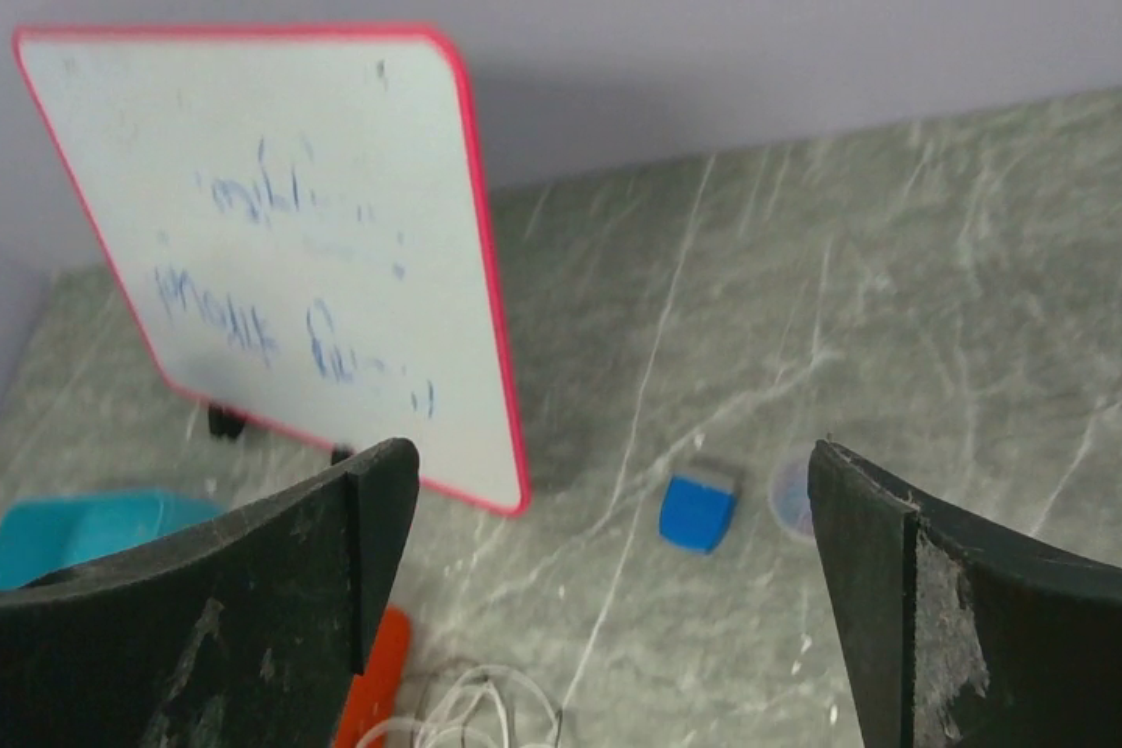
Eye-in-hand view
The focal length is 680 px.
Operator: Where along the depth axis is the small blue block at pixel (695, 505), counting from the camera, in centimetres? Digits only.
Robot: 44.0
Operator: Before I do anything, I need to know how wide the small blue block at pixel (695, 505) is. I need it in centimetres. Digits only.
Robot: 4.5
